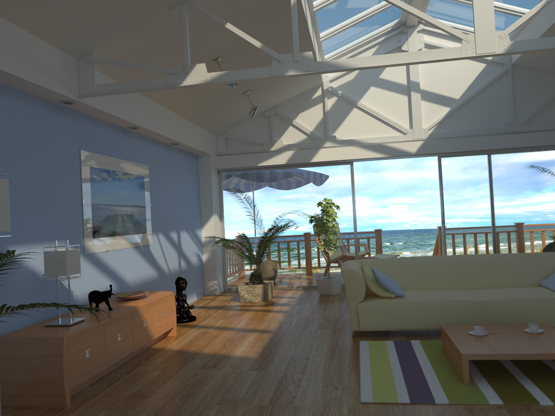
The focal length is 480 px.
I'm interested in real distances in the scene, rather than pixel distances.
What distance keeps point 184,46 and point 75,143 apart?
1.34 meters

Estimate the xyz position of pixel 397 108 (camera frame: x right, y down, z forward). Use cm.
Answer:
(186, -154, 746)

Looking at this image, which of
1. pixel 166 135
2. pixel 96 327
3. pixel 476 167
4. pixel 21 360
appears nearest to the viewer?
pixel 21 360

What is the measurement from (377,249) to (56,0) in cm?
741

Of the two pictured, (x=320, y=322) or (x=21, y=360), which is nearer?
(x=21, y=360)

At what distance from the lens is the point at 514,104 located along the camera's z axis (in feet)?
23.6

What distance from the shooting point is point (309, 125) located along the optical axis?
768 centimetres

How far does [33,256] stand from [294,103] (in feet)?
16.6

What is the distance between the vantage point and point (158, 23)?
13.1 ft

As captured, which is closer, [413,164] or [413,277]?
[413,277]

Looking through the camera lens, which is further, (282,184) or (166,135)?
(282,184)

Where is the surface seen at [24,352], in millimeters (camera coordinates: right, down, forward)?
(-1639, 938, 3109)

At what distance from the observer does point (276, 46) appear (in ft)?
18.0

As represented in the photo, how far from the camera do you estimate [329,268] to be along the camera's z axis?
23.0ft

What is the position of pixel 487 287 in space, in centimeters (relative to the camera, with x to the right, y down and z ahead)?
(210, 80, 481)

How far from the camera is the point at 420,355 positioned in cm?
376

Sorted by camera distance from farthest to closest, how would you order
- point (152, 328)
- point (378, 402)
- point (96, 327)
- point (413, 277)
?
point (413, 277) → point (152, 328) → point (96, 327) → point (378, 402)

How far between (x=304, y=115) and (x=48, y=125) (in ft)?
14.8

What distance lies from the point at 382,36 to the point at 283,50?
2.56m

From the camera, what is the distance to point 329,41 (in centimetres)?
693

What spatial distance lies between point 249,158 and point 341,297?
266cm

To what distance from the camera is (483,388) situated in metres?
3.01

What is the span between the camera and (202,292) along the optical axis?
741 centimetres
